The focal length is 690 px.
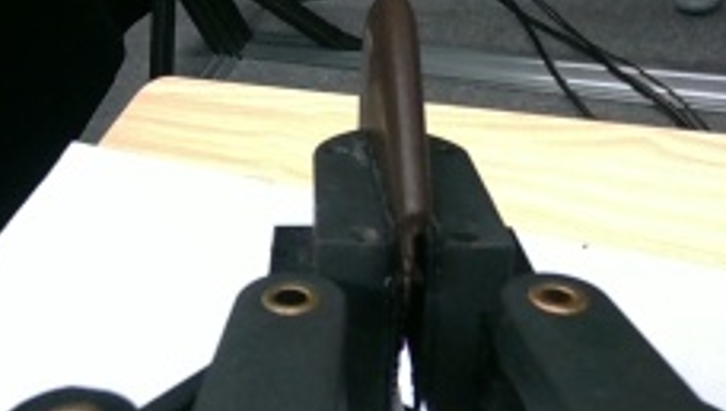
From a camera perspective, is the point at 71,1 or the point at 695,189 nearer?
the point at 695,189

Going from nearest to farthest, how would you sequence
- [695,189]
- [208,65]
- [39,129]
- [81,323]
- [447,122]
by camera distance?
[695,189] < [81,323] < [447,122] < [39,129] < [208,65]

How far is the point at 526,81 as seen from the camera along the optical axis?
1.32 metres

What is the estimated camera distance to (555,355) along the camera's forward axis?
67 millimetres

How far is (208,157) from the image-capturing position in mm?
515

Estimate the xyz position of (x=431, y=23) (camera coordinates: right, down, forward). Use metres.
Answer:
(0.150, -0.399, 1.502)

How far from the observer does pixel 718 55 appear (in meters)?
1.21

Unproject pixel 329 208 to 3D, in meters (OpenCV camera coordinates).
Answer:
(-0.004, 0.000, 0.088)

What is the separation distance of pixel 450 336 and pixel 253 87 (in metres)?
0.48

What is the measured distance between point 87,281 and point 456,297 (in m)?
0.41

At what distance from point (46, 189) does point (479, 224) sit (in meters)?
0.50

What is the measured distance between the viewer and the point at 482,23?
1.45m

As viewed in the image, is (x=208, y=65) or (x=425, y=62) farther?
(x=208, y=65)

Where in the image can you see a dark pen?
[393, 109]

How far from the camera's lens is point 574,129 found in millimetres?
429

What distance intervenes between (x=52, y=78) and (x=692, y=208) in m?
1.29

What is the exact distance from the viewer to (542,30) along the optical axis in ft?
4.52

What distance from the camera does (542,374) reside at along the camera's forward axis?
66 millimetres
